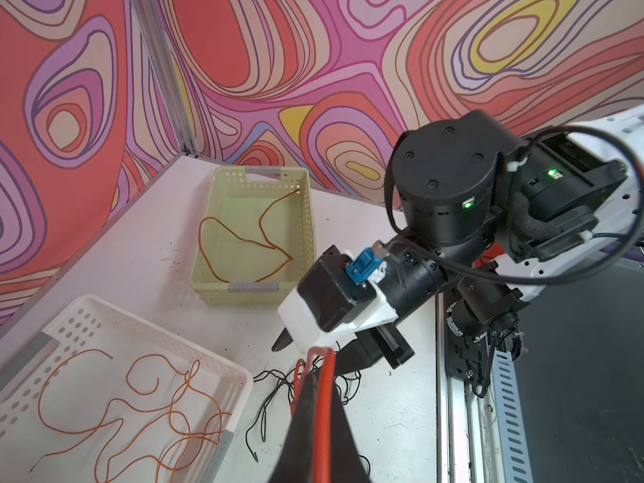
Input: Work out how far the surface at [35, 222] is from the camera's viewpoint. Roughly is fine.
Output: About 477mm from the camera.
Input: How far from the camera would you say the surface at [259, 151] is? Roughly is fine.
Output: Around 755mm.
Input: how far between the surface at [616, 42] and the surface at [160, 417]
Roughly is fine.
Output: Looks like 875mm.
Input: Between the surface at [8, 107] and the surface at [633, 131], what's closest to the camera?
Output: That would be the surface at [633, 131].
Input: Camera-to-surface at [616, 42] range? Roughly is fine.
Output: I'd estimate 427mm.
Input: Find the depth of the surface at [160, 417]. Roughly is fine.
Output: I'd estimate 387mm.
